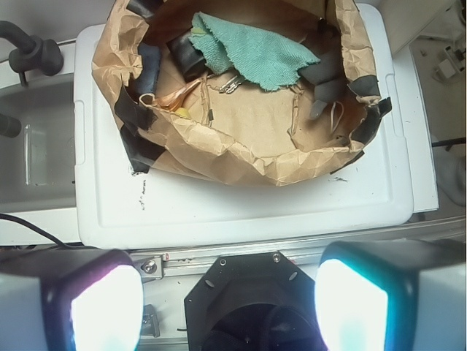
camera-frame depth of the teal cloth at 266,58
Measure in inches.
11.4 in
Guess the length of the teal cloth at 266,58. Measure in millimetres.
132 mm
